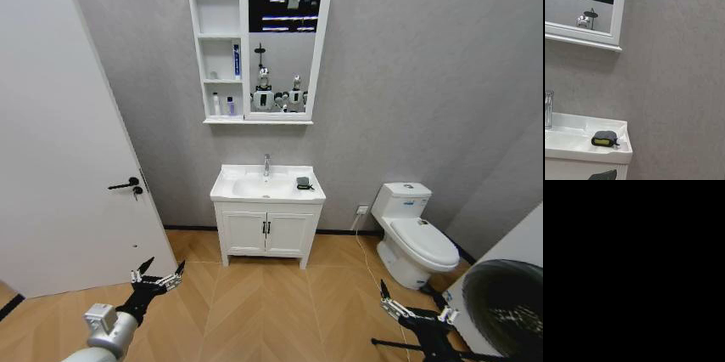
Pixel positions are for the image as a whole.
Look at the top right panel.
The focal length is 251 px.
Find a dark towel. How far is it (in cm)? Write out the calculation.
Pixel: (604, 139)
Opposite edges: (592, 138), (616, 138)
Size in the image = 616 - 592 = 24 px
Actual size ≈ 11.0 cm
Distance = focal length × actual size / size in the image = 251 × 11.0 / 24 = 115.0 cm
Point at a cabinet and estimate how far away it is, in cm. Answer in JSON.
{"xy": [572, 29], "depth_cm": 114.8}
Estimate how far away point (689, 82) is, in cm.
143.0
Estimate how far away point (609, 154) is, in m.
0.927
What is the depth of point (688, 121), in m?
1.472
